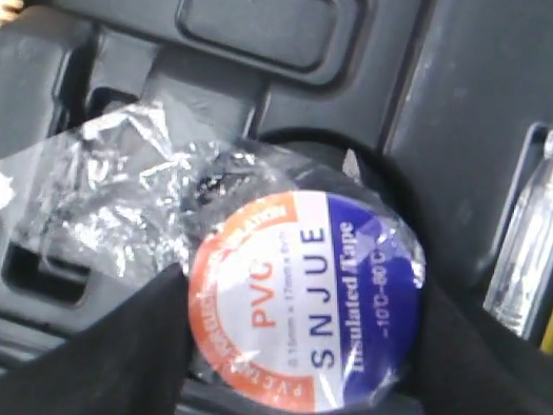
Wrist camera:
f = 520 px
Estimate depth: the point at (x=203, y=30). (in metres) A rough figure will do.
Somewhere near 0.14 m.
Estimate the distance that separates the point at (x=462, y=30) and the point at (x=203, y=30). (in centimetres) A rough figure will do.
~7 cm
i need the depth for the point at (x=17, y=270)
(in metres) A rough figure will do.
I'd estimate 0.14 m.
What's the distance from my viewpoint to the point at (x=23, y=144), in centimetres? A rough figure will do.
The camera is 13 cm from the point at (x=23, y=144).
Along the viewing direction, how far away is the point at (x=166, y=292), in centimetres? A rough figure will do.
It's roughly 10 cm from the lens.
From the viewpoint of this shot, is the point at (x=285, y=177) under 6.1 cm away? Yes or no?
No
